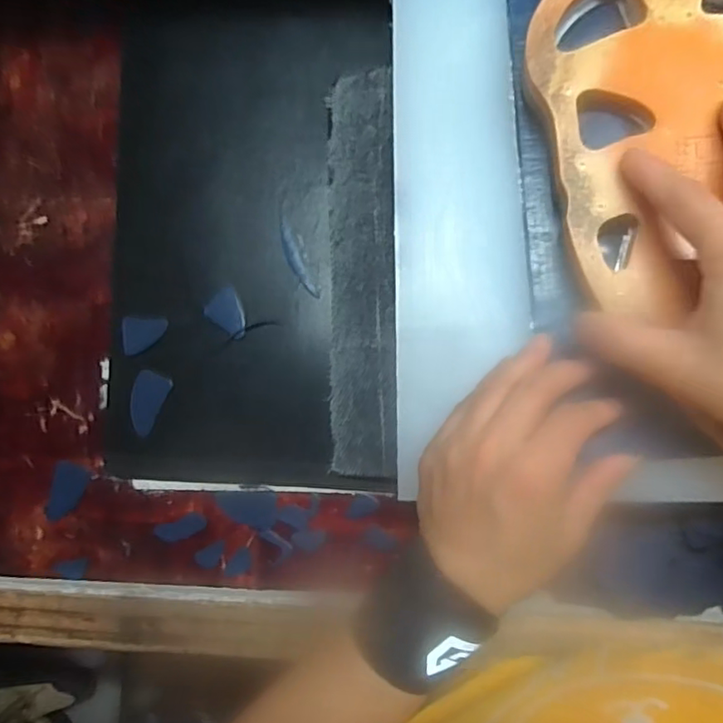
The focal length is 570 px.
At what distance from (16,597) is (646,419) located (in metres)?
0.38

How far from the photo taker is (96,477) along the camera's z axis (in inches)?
14.82

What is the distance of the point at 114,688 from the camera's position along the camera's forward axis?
1050 millimetres

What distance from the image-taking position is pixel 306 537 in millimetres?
352

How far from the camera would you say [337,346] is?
34.9cm

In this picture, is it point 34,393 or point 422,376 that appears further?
point 34,393

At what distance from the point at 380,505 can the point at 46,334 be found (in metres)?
0.25

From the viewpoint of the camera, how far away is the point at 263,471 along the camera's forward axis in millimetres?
358

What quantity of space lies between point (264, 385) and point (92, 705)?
1022mm

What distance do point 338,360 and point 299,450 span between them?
6.1cm

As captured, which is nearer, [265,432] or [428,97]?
[428,97]

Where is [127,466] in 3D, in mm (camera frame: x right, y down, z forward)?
(-150, 71, 375)

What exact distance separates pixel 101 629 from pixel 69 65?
362 millimetres

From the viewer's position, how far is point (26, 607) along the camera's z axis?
34.9cm

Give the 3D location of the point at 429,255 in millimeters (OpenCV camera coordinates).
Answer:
(37, -53, 306)

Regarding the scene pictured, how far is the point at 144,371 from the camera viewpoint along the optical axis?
36.8 cm

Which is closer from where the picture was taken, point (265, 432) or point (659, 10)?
point (659, 10)

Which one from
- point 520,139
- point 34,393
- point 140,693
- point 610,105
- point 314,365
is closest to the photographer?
point 610,105

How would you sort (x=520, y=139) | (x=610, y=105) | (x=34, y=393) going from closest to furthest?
1. (x=610, y=105)
2. (x=520, y=139)
3. (x=34, y=393)

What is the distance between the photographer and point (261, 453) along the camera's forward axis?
1.177ft

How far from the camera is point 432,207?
310 mm

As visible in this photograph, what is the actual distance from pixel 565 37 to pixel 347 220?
14.5 centimetres

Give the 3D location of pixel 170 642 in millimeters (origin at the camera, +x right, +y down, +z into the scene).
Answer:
(-116, 173, 338)
